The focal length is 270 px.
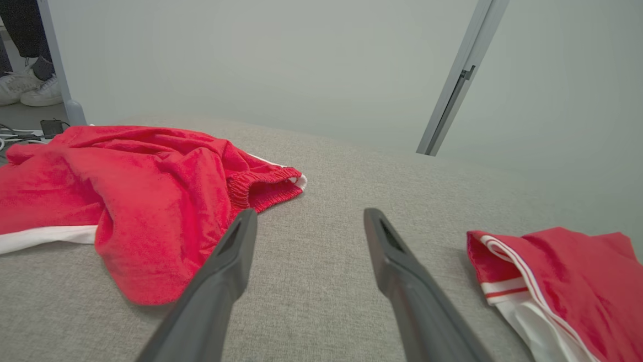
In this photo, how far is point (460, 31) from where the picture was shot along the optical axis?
51.1cm

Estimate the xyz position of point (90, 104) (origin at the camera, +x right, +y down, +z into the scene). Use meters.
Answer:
(-0.549, -0.182, 0.612)

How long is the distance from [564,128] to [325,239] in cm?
68.8

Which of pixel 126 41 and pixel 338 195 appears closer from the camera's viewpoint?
pixel 338 195

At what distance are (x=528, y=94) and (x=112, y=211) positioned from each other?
72.9cm

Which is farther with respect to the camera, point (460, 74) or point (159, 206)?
point (460, 74)

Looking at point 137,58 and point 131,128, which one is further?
point 137,58

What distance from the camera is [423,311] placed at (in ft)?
0.218

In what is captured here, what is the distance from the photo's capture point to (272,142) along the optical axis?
352 mm

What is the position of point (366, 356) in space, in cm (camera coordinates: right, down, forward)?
(2.7, 10.4, 16.0)

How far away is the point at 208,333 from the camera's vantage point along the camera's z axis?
6.3 centimetres

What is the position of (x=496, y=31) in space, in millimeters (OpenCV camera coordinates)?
(333, -285, 510)

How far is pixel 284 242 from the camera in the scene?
215 millimetres

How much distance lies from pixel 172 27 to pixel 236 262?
0.595 meters

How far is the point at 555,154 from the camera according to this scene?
64.2 centimetres

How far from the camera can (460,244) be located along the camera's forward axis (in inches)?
9.66

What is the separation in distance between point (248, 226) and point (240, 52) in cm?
53.3

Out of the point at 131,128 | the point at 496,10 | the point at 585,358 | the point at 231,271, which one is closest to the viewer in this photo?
the point at 231,271

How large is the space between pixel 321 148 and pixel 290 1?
0.319 metres

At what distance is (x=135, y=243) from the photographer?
0.154m

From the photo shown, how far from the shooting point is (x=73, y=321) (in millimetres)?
147

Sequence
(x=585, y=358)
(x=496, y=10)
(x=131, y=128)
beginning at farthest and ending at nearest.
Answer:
1. (x=496, y=10)
2. (x=131, y=128)
3. (x=585, y=358)

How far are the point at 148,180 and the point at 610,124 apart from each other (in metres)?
0.888
